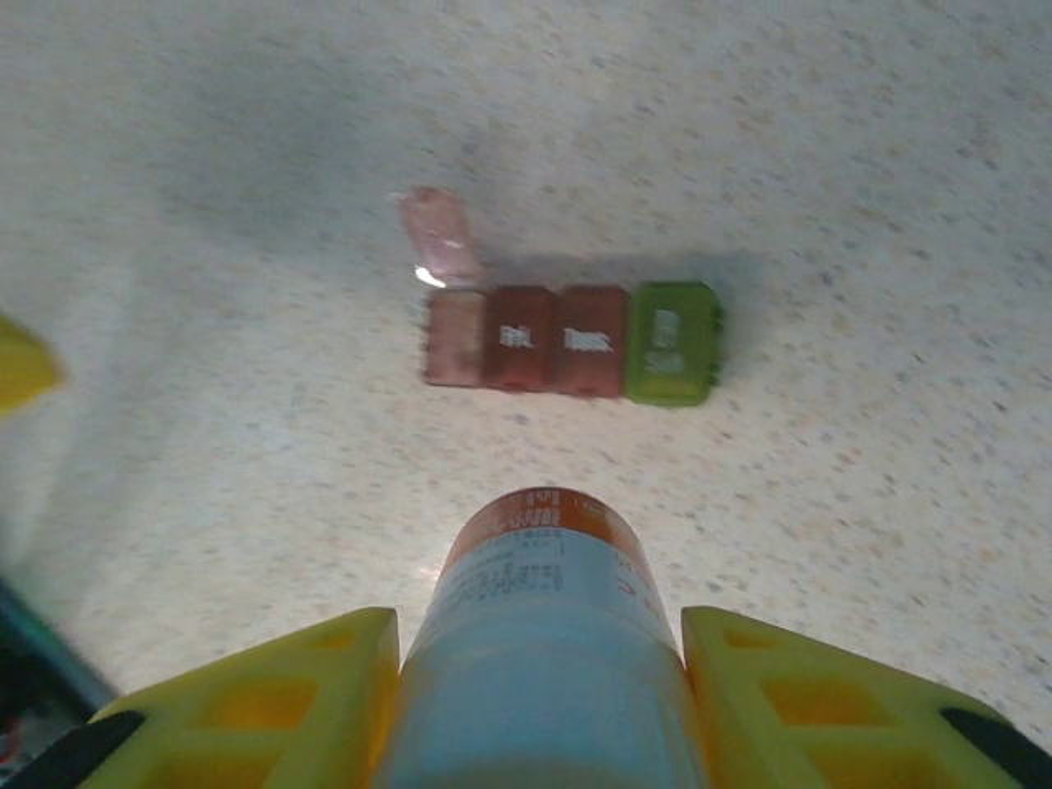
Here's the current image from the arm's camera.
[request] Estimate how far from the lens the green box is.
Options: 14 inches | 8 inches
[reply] 8 inches
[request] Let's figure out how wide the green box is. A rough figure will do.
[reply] 1 inch
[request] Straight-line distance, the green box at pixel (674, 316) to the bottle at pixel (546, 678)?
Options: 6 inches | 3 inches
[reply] 6 inches
